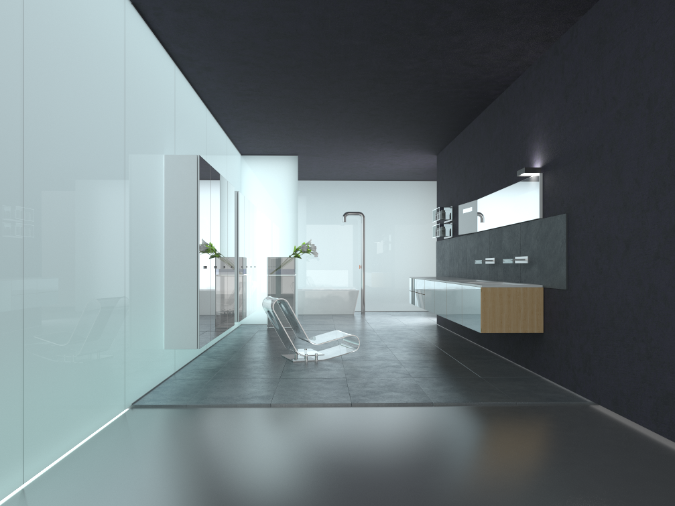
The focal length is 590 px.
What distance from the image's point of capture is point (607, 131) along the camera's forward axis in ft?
17.7

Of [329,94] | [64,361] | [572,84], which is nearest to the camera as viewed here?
[64,361]

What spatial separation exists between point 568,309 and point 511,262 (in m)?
1.33

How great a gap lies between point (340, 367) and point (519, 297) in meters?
2.39

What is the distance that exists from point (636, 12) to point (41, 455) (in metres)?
5.57

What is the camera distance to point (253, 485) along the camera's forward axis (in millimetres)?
3554

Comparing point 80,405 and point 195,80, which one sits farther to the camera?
point 195,80

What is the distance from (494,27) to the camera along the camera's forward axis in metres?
6.24

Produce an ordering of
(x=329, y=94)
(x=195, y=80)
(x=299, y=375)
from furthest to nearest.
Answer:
(x=329, y=94) > (x=195, y=80) > (x=299, y=375)

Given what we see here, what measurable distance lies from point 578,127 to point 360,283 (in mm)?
11463

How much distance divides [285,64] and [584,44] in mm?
3407

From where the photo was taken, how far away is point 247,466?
12.8 ft

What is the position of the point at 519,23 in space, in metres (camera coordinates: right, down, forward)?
(1.86, -2.35, 6.12)

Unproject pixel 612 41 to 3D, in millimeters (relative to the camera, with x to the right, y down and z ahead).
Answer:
(2451, -1888, 5340)

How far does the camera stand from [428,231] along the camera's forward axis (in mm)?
17226

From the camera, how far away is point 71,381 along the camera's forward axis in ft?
13.9

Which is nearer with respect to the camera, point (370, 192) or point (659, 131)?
point (659, 131)

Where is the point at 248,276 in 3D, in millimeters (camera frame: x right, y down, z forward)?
(-1696, 447, 11303)

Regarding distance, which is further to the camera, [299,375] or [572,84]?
[299,375]

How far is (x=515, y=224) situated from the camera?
25.9 feet

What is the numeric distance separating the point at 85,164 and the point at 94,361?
5.02 feet

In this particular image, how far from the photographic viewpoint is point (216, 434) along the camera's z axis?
4.64 m

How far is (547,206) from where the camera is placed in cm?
681
